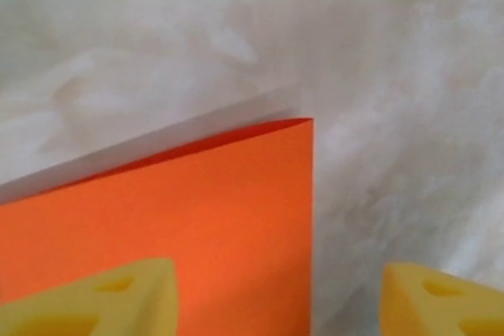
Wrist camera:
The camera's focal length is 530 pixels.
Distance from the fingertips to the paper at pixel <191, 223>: 2.5 inches.
